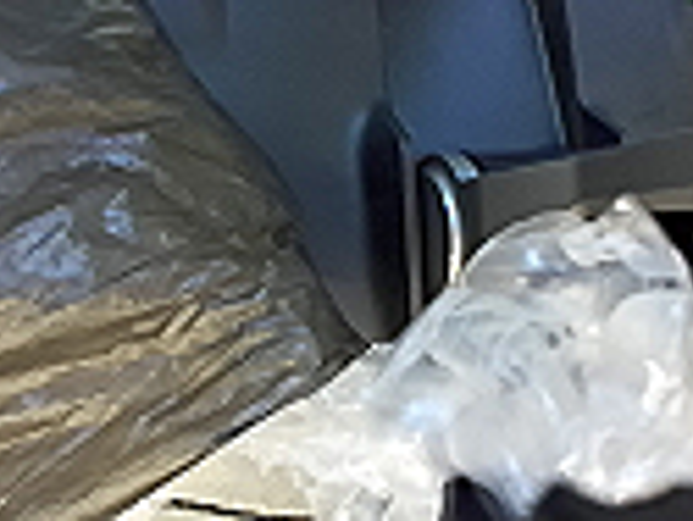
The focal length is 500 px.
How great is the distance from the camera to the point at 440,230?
34.1 cm

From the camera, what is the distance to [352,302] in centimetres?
38.5

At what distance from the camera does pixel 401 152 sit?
1.327ft

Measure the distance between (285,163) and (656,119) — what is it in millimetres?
385

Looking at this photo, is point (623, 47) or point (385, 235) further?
point (623, 47)

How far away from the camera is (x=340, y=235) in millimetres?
391

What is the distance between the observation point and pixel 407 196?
38.8 centimetres

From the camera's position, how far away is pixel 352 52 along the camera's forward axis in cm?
41.7

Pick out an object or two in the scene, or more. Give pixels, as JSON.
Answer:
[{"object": "dark plastic bag", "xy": [80, 290]}]

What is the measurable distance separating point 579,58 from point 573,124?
0.065 metres

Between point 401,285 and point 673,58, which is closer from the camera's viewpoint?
point 401,285

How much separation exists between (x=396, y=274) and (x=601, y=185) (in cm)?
19.1

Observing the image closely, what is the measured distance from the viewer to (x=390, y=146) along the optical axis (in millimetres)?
409

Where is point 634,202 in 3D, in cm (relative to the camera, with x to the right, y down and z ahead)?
(12.1, -2.5, 20.2)

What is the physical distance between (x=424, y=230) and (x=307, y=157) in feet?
0.358

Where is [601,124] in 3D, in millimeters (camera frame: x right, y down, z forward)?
(251, -134, 476)

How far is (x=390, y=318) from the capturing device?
1.272ft

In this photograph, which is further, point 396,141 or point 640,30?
point 640,30
